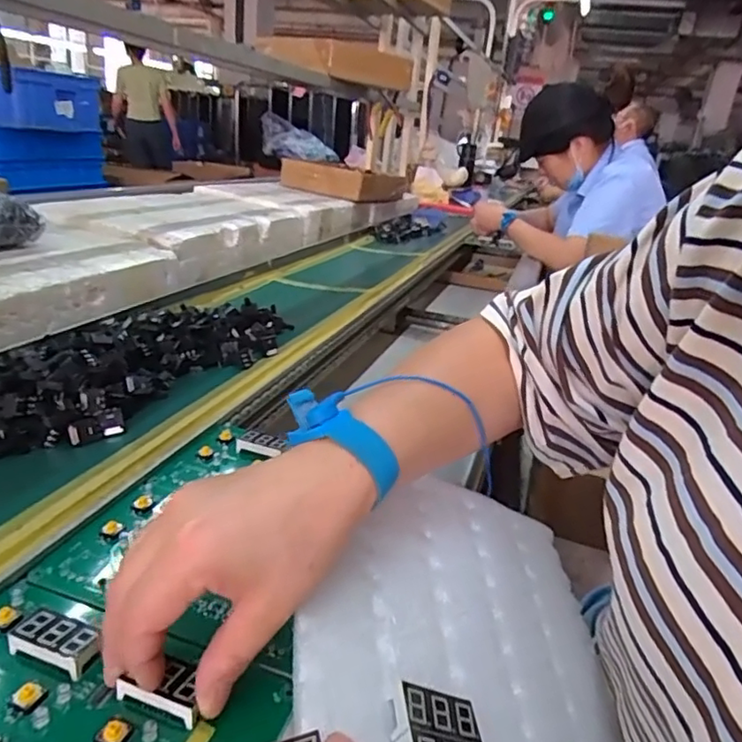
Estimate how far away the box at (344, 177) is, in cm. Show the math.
Opposite edges: (281, 170), (403, 194)
Physical size ≈ 35.8 cm
Size in the image = √((403 − 281)² + (194 − 170)²) = 124 px
Focal length ≈ 590 px
Distance = focal length × physical size ÷ size in the image = 590 × 35.8 ÷ 124 = 170.3 cm
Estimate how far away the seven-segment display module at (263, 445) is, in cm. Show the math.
Opposite edges: (235, 439), (284, 448)
Physical size ≈ 3.9 cm
Size in the image = √((284 − 235)² + (448 − 439)²) = 50 px
Distance = focal length × physical size ÷ size in the image = 590 × 3.9 ÷ 50 = 46.0 cm
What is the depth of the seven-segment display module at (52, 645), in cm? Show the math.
Opposite edges: (16, 624), (94, 658)
Physical size ≈ 4.0 cm
Size in the image = √((94 − 16)² + (658 − 624)²) = 85 px
Distance = focal length × physical size ÷ size in the image = 590 × 4.0 ÷ 85 = 27.8 cm
